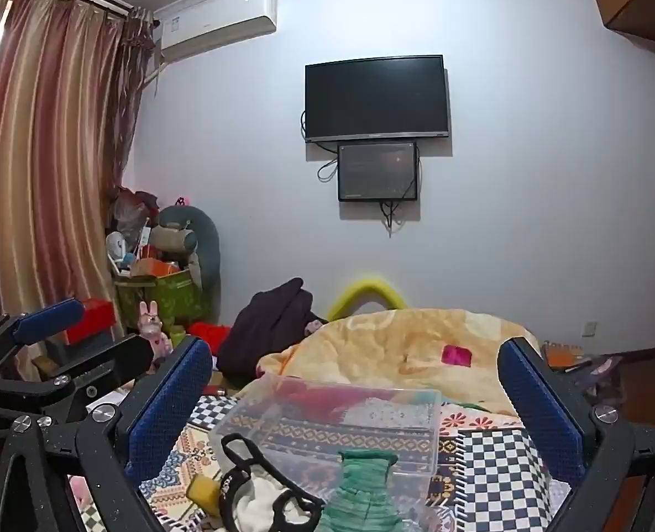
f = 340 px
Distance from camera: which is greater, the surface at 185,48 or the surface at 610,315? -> surface at 185,48
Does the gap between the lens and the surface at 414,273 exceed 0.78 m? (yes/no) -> yes
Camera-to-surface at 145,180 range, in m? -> 2.09
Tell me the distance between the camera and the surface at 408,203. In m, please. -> 1.66
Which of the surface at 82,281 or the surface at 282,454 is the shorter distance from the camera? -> surface at 282,454
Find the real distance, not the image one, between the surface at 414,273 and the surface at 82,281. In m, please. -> 1.84
